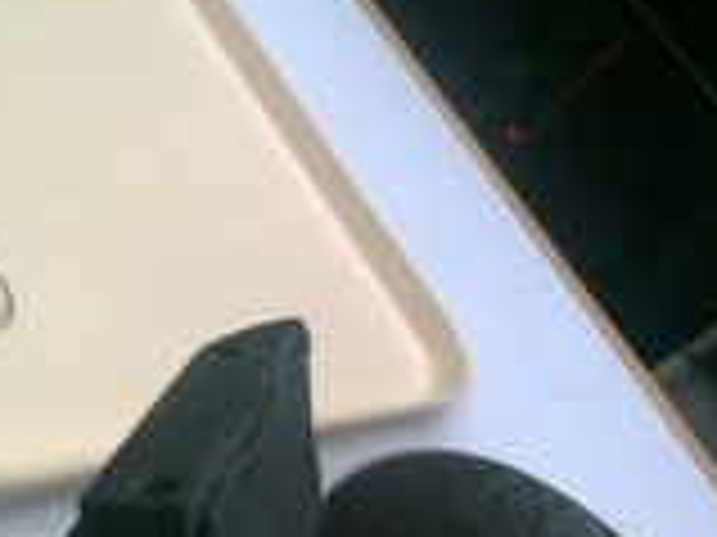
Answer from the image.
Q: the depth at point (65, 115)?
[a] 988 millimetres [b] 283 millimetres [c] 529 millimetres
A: b
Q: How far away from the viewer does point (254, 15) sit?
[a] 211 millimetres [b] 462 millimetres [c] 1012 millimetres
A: b
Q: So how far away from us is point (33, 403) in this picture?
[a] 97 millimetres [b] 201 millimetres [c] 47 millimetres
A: b
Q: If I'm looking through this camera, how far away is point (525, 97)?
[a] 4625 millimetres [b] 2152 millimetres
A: b
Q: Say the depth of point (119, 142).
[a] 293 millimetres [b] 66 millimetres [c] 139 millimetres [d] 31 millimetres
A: a
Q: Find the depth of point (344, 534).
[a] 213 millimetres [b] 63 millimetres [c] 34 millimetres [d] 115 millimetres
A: a
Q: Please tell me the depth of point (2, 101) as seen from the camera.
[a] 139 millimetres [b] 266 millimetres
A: b
